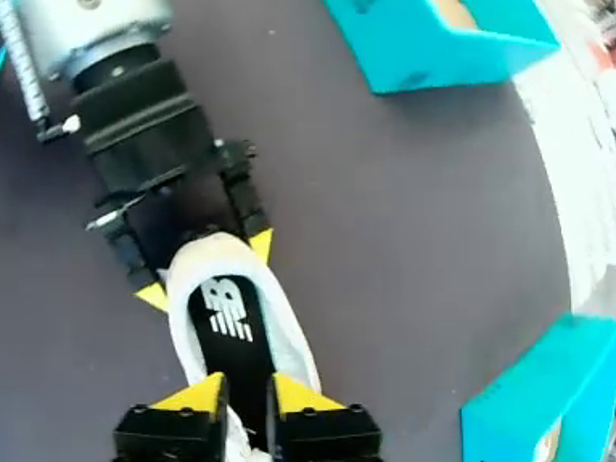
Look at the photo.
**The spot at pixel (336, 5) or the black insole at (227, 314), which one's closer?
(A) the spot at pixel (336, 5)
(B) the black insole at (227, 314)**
(B)

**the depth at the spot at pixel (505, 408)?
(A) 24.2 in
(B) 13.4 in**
(B)

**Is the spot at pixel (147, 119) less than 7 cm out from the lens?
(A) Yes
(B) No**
(B)

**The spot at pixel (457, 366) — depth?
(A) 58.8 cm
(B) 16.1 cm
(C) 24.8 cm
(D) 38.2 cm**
(D)

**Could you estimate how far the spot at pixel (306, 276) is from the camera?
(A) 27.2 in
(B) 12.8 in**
(B)

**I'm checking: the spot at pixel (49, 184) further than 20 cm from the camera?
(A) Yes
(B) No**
(A)

